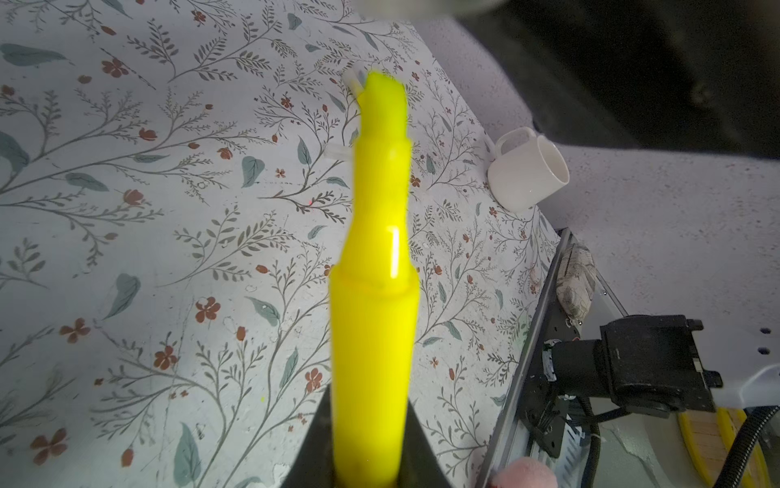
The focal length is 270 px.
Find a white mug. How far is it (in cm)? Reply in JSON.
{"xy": [528, 169], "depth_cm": 41.5}
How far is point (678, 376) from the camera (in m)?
0.25
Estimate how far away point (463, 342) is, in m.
0.31
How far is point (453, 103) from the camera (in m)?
0.48
